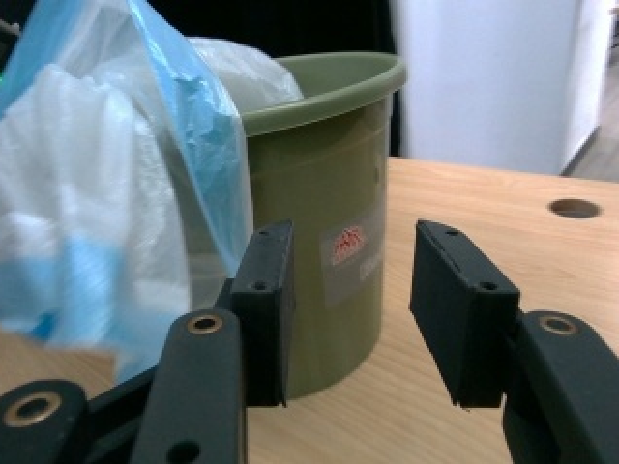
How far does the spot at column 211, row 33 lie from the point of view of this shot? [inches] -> 54.9 in
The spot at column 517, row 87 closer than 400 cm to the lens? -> yes
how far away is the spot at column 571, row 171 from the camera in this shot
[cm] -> 190.0 cm
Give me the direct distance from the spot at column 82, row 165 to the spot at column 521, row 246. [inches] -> 15.2 in
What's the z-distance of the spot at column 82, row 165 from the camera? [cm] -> 14.1 cm
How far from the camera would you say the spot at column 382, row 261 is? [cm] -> 29.3 cm
